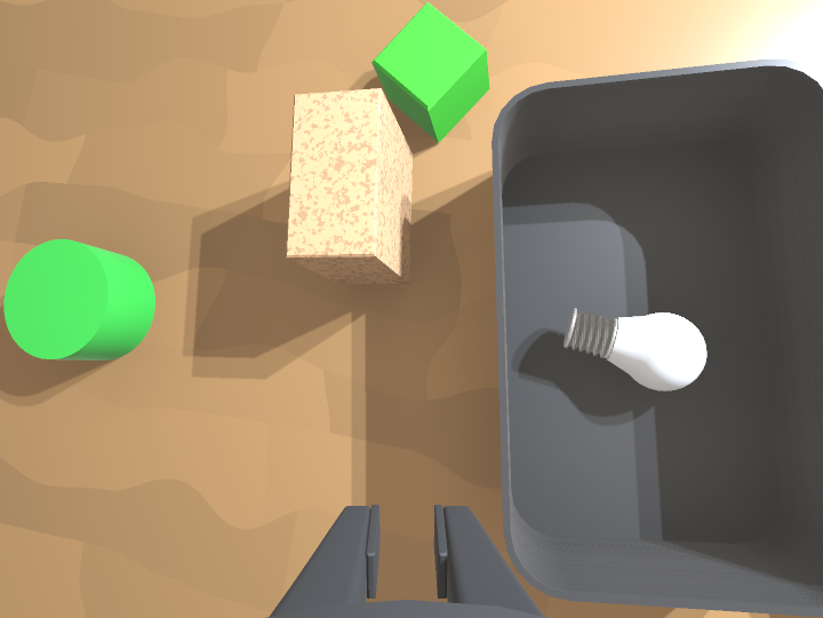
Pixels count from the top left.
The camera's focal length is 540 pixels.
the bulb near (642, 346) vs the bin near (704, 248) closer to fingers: the bulb
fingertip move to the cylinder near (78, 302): left by 0.148 m, then up by 0.018 m, then forward by 0.134 m
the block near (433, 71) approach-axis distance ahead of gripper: 0.135 m
